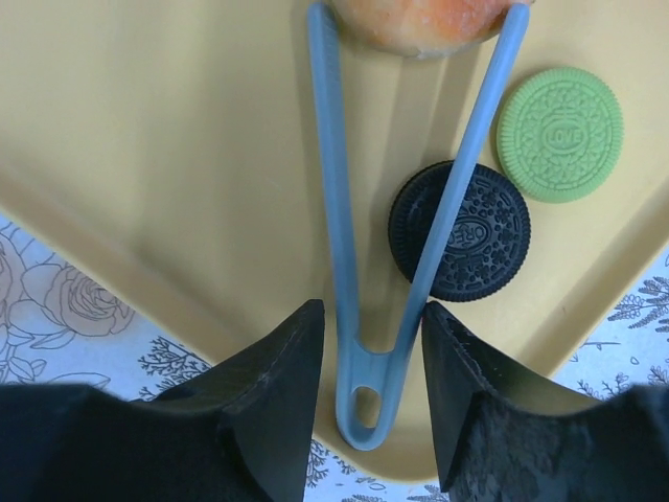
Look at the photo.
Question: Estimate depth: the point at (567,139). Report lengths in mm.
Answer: Approximately 143 millimetres.

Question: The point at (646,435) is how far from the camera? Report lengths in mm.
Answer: Depth: 30 millimetres.

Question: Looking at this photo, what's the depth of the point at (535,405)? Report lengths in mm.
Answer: It's 63 millimetres away.

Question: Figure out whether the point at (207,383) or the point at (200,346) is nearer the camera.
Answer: That would be the point at (207,383).

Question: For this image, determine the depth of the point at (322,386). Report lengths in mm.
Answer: Close to 159 millimetres.

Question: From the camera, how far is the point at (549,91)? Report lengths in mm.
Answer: Roughly 141 millimetres from the viewpoint.

